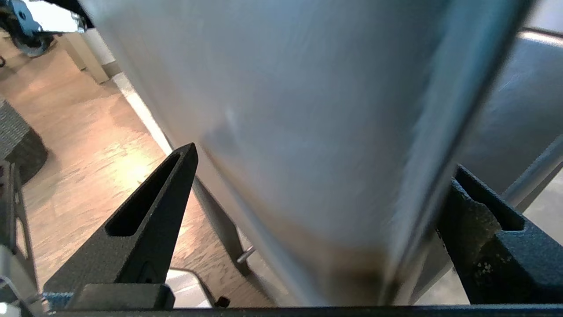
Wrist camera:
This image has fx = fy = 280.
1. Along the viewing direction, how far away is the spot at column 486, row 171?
~8.7 inches
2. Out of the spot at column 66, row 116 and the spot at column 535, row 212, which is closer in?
the spot at column 535, row 212
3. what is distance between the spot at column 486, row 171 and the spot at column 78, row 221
~46.0 inches
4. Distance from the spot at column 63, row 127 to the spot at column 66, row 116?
~3.8 inches
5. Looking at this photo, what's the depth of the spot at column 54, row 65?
~77.7 inches
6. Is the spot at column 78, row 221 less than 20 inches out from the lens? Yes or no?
no
